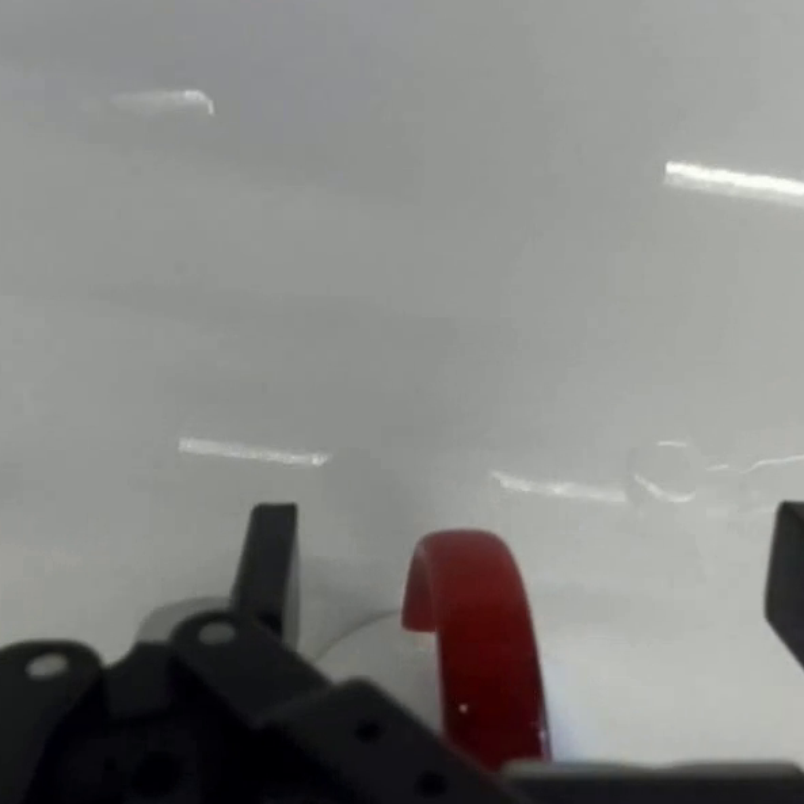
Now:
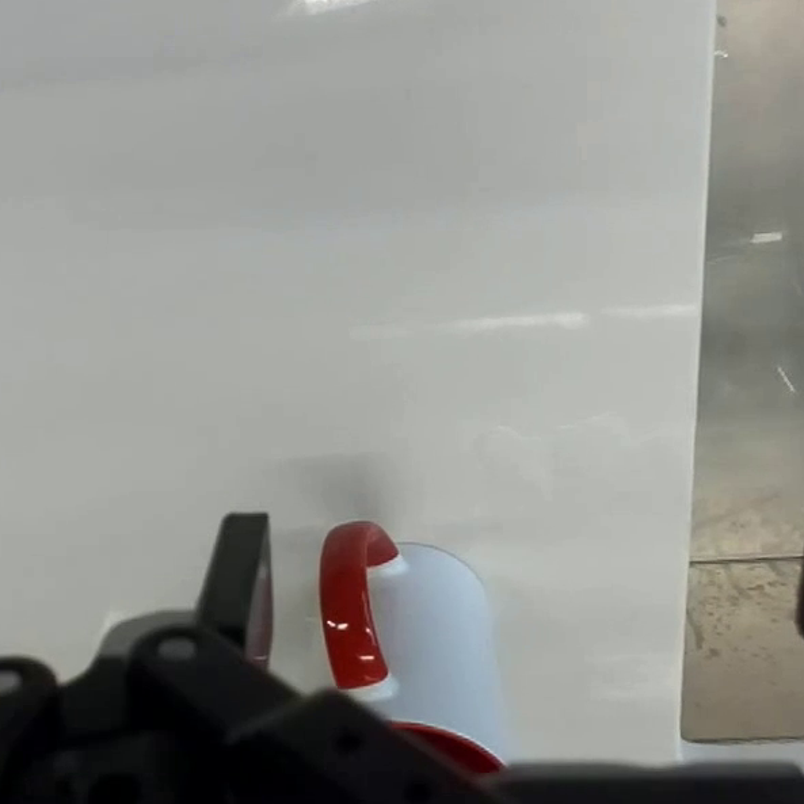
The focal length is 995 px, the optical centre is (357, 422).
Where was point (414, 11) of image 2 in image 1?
out of view
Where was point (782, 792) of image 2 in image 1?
on the gripper
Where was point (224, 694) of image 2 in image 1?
on the gripper
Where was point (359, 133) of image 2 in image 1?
out of view
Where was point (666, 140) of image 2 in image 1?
out of view
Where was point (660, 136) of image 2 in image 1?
out of view
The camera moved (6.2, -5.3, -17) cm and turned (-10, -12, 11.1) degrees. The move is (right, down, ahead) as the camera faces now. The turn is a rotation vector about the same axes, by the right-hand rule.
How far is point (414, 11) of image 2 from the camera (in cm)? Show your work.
Same point in image 1: out of view, so can't triangulate
Depth by eye ≈ 31.5 cm
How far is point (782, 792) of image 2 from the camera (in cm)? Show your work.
Same point in image 1: it moves with the camera, so can't triangulate
Depth by eye ≈ 9.4 cm
